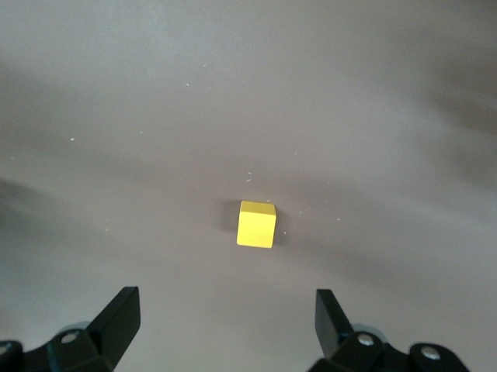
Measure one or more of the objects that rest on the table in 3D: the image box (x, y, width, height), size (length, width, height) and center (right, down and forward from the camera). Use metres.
1. yellow cube: [237, 201, 39, 47], [0.053, 0.048, 0.052], [0.012, 0.051, 0.430] m

